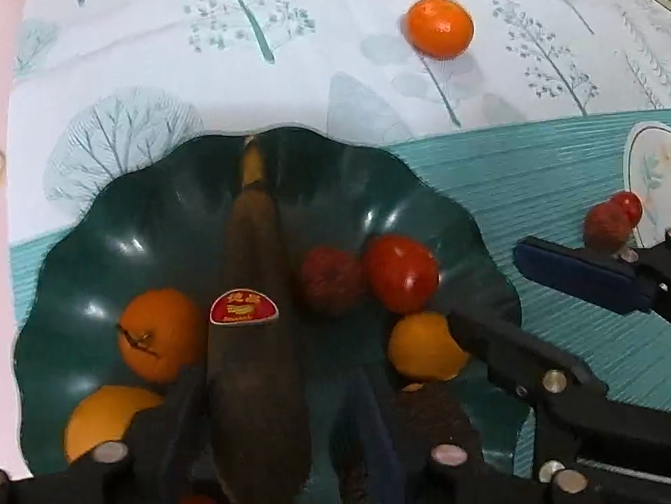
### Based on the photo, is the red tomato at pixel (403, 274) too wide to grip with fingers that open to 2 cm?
Yes.

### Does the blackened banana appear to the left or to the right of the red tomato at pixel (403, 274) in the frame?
Left.

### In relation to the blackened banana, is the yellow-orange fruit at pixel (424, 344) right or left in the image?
Right.

